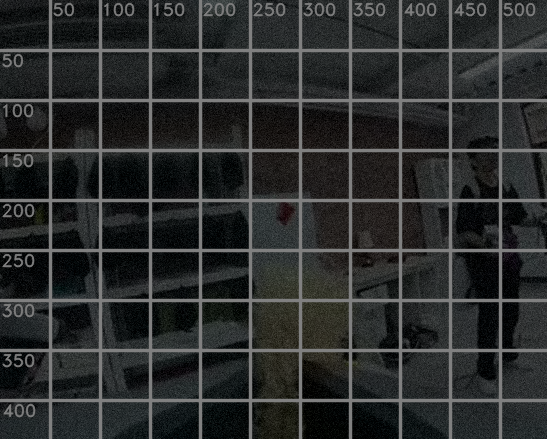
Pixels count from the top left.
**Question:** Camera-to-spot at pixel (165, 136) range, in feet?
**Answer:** roughly 7.7 ft

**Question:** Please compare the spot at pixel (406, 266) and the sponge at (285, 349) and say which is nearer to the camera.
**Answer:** the sponge at (285, 349)

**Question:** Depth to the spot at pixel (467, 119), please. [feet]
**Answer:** roughly 11.8 ft

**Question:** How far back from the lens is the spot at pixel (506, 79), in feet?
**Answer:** roughly 10.0 ft

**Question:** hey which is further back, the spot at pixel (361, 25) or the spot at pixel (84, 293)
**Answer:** the spot at pixel (361, 25)

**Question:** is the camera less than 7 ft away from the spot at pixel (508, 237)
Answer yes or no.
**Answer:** yes

